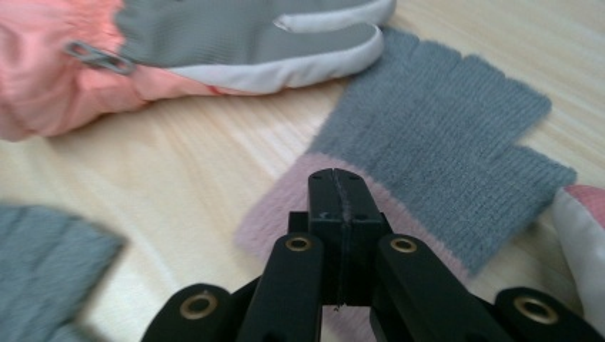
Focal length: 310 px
how far between the spot at (255, 250) and the pink glove at (585, 228)
I need it in cm. Answer: Roughly 11.4 centimetres in a straight line.
Camera distance of the pink glove at (585, 228) (cm)? Answer: 8.9 centimetres.
Give an estimate of the distance between the spot at (355, 117) and the spot at (55, 284). I need it in cm. Answer: Straight line: 15.9 centimetres.
